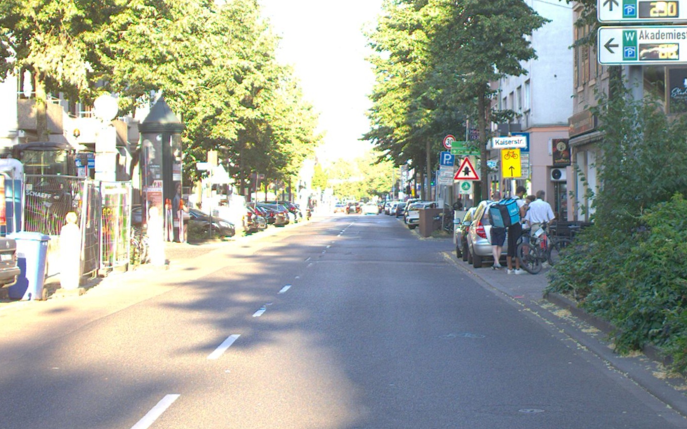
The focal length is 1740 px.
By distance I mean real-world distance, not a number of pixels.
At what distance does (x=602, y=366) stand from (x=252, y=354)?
3.38m

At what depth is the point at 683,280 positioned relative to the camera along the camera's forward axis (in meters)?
16.4

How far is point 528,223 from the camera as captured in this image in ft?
118

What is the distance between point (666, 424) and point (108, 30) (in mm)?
32140

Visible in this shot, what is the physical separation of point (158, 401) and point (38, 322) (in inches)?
358

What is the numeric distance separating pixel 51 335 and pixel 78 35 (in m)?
21.6

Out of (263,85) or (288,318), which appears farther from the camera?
(263,85)

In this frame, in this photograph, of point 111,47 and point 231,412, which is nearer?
point 231,412

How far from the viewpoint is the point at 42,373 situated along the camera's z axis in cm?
1548

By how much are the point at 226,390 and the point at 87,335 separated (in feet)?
20.5

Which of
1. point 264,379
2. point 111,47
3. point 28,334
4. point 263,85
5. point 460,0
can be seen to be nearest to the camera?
point 264,379

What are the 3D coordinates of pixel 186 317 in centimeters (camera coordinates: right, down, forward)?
(-201, 132, 2234)

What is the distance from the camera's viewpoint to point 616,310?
2034cm

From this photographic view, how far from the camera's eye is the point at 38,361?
54.4ft

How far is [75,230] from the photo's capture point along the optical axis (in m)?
34.1

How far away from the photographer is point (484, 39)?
5015 cm

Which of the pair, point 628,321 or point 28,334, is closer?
point 628,321

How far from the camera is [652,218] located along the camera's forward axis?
66.4 feet

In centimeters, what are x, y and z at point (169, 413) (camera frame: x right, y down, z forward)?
(-124, 140, 1237)

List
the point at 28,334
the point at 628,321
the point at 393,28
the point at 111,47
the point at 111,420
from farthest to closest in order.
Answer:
the point at 393,28
the point at 111,47
the point at 28,334
the point at 628,321
the point at 111,420

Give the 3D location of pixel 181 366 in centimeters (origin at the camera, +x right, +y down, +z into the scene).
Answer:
(-146, 137, 1569)

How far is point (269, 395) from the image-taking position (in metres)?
13.4

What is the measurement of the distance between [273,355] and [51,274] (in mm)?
11581
